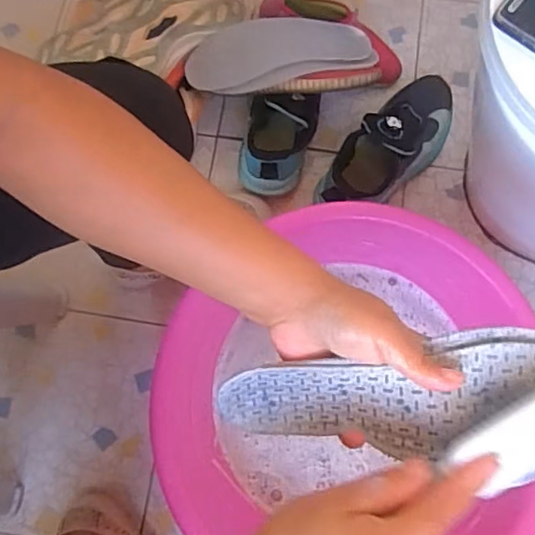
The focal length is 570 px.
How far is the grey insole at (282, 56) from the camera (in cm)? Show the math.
Opposite edges: (184, 65), (371, 43)
Actual size parallel to the image plane ≈ 26.0 cm
Apparent size = √((371 - 184)² + (65 - 43)²) = 188 px
Distance from the camera = focal length · actual size / apparent size = 570 · 26.0 / 188 = 78.8 cm
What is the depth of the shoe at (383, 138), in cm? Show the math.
Opposite edges: (315, 201), (452, 92)
Actual size parallel to the image plane ≈ 25.5 cm
Apparent size = √((452 - 315)² + (201 - 92)²) = 175 px
Distance from the camera = focal length · actual size / apparent size = 570 · 25.5 / 175 = 83.1 cm
